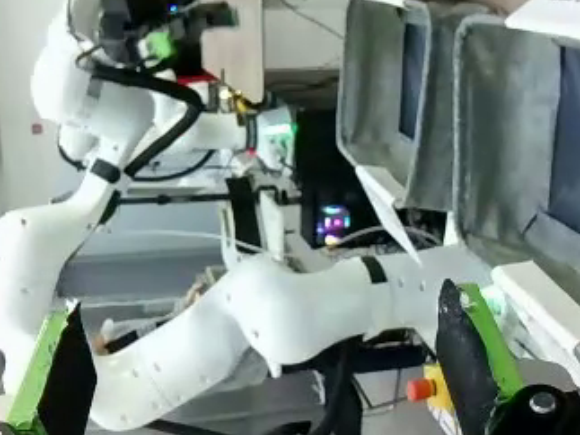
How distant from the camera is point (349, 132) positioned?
0.79m

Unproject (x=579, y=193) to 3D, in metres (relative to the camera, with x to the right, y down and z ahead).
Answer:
(0.249, -0.017, 0.528)

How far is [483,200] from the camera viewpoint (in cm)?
57.6

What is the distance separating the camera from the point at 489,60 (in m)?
0.53

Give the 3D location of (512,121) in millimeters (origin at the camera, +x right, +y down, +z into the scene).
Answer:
(198, -81, 553)

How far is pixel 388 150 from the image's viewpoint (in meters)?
0.78

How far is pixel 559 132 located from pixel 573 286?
0.13 metres

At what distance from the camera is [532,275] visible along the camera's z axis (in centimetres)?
50.9

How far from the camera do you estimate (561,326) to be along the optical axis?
44.2 cm

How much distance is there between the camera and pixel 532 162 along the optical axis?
22.08 inches

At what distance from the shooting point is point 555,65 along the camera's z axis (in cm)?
52.2

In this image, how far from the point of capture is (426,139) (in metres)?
0.59

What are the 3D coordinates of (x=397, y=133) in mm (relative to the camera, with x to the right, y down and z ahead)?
(131, -99, 777)

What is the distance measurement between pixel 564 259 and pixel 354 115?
0.33 meters
